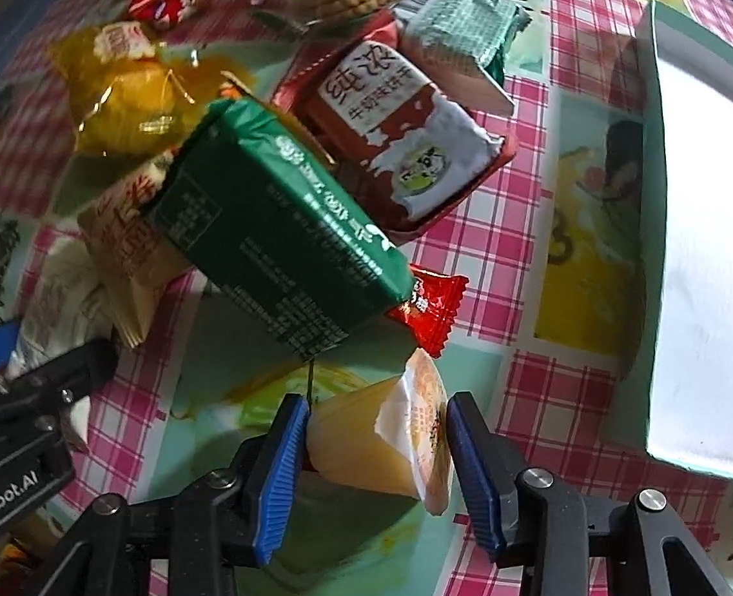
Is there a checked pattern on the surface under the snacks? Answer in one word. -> Yes
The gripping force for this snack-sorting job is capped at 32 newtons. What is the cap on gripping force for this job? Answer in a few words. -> 32 newtons
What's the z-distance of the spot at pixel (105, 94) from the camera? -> around 11.9 cm
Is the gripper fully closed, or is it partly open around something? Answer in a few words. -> Partly open, around an object
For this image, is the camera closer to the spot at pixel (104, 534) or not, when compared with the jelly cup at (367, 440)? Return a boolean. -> true
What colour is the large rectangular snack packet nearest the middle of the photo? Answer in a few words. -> Dark green
